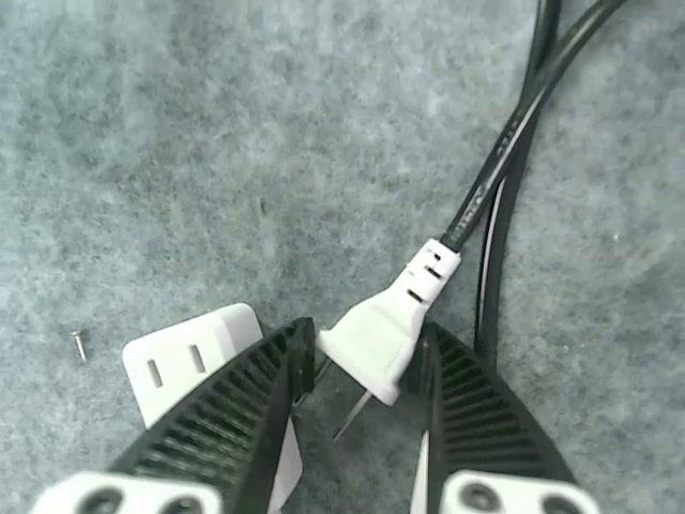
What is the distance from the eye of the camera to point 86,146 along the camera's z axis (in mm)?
139

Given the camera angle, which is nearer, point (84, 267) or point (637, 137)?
point (637, 137)

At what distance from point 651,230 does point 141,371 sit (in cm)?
12.2

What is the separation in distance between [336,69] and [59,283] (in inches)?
3.98

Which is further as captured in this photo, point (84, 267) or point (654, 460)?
point (84, 267)

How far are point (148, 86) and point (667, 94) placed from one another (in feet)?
0.428

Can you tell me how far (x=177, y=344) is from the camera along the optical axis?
0.113 metres

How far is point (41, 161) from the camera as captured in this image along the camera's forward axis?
143 millimetres

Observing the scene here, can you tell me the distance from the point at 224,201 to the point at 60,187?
52 mm

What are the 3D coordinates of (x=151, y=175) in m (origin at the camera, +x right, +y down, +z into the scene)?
(-0.056, -0.023, 0.135)

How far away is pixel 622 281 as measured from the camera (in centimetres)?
11.1

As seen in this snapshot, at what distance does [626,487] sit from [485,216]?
7.1 centimetres

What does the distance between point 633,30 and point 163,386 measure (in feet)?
0.444

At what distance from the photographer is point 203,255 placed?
5.24 inches

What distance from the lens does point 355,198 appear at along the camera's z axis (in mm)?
124

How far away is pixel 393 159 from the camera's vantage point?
121 mm

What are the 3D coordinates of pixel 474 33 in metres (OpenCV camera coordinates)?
(0.029, -0.054, 0.116)

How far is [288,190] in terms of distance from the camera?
0.127 meters

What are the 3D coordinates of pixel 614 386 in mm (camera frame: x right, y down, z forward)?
(61, 30, 113)

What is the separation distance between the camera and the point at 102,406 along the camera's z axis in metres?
0.141

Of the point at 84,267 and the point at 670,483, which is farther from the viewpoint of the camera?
the point at 84,267
